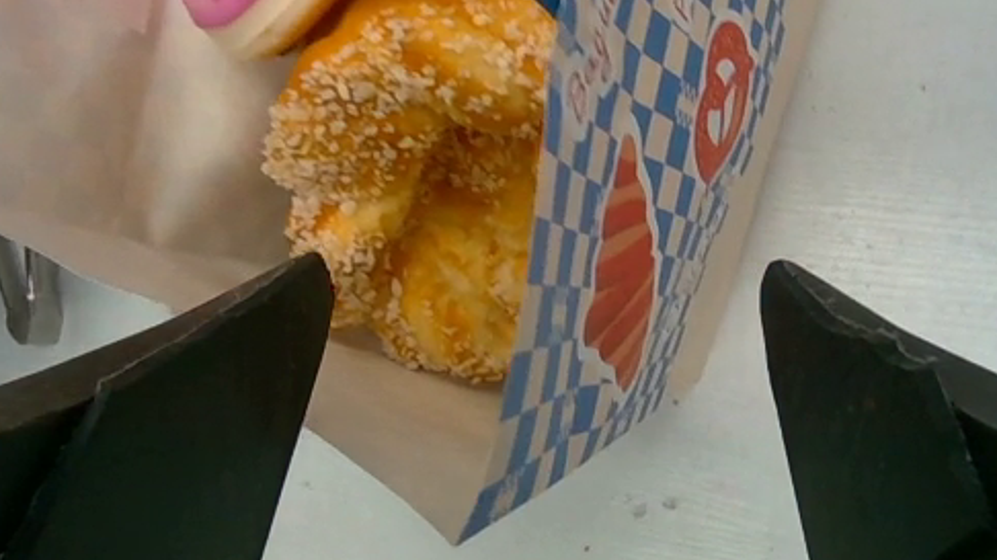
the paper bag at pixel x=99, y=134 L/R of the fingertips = left
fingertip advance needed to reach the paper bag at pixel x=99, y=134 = 7.7cm
